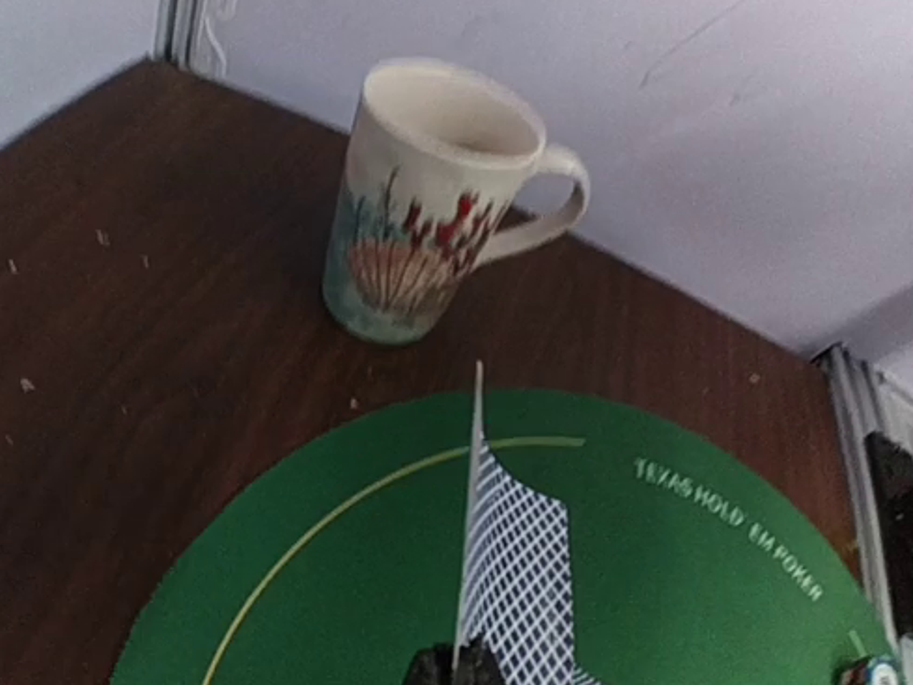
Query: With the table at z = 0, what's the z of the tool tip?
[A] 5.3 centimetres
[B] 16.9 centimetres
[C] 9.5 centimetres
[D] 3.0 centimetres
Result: [B]
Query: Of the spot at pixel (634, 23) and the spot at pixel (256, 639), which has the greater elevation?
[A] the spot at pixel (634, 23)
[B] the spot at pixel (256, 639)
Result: [A]
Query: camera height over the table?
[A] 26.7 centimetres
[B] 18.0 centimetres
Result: [A]
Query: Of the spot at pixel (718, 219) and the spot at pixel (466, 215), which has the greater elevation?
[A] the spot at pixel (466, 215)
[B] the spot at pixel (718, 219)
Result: [A]
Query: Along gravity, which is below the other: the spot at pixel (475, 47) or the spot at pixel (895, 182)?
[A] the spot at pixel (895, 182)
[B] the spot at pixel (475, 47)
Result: [B]
